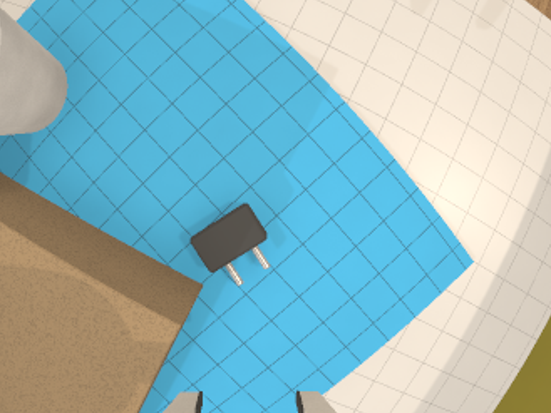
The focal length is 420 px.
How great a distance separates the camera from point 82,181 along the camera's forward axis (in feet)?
0.821

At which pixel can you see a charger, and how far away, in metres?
[230,241], 0.238 metres

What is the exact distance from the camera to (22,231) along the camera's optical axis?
0.592 ft

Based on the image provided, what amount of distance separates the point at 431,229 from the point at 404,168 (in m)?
0.044

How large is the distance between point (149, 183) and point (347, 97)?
0.134 metres

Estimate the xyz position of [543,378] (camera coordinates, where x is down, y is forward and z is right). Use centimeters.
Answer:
(18.7, 37.7, 30.7)

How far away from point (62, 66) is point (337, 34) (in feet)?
0.595

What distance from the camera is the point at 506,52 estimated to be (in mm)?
254

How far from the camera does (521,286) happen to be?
0.869ft

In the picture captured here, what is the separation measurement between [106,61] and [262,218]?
0.144 metres

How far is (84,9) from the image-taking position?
0.242 m

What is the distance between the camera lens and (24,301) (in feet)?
0.582

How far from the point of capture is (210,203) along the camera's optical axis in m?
0.253

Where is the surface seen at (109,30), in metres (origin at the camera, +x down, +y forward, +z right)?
(-0.118, 0.244, -0.107)

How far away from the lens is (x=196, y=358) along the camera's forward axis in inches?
10.23
